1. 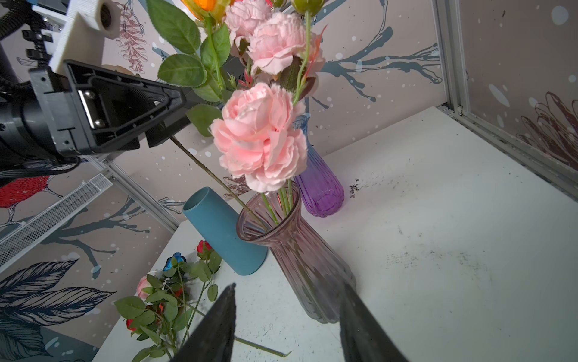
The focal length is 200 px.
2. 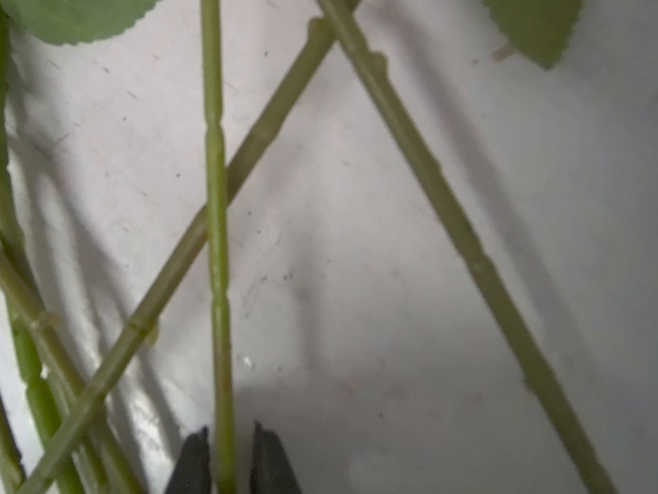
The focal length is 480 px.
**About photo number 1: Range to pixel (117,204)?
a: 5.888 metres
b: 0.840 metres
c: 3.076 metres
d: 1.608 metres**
b

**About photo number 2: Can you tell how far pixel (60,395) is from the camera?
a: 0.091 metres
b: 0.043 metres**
a

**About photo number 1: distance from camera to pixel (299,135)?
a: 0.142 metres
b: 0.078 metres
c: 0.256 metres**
a

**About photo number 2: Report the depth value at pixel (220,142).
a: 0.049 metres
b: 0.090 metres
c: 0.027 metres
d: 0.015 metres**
b

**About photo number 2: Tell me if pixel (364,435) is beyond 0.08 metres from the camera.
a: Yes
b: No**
a

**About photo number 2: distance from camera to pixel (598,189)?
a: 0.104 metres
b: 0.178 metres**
a

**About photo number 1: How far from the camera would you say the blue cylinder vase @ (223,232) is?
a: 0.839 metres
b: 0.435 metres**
b

